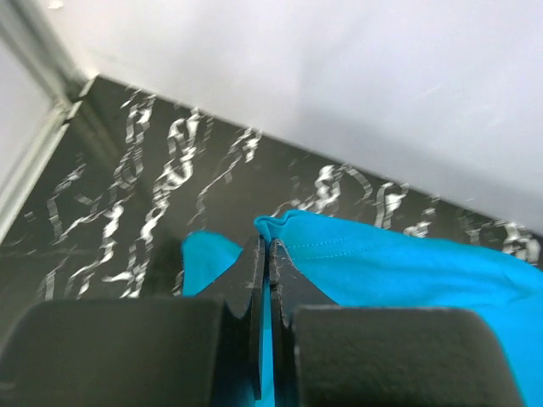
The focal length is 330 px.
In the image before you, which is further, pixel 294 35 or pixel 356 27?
pixel 294 35

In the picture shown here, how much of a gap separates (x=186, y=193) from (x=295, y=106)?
0.136 meters

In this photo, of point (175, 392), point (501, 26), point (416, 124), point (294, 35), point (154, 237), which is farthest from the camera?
point (154, 237)

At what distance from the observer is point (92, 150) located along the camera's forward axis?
1.067ft

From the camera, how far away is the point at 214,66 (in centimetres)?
28.2

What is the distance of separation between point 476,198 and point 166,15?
1.148ft

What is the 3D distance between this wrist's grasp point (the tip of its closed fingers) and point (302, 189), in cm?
20.8

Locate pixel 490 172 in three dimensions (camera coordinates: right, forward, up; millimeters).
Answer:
(204, 307, 32)

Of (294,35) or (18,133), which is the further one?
(18,133)

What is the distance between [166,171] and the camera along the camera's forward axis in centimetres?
33.2

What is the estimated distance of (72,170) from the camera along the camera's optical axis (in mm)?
317

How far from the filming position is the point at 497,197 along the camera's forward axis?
0.345 meters

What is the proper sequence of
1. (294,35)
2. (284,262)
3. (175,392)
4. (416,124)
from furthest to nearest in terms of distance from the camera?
(416,124)
(294,35)
(284,262)
(175,392)

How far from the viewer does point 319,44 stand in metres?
0.227

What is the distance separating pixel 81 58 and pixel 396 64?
304 millimetres

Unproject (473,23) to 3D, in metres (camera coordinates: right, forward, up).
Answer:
(0.111, 0.181, 0.102)

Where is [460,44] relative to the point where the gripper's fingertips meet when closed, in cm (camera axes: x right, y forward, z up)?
(11.4, 4.6, 11.6)

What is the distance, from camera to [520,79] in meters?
0.205

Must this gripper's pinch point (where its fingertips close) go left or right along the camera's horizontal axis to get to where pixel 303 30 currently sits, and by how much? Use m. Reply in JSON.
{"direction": "right", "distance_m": 0.022}

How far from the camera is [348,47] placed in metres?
0.221

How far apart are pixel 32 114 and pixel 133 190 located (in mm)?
133

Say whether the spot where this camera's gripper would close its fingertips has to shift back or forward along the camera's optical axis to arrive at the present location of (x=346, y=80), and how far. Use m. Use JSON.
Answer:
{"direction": "forward", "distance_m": 0.103}

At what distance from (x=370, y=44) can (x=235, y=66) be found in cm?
11.3

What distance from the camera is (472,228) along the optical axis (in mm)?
373

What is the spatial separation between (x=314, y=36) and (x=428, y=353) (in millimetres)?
231

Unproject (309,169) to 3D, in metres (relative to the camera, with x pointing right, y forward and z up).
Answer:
(0.039, 0.359, 0.041)

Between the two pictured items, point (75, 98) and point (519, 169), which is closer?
point (519, 169)
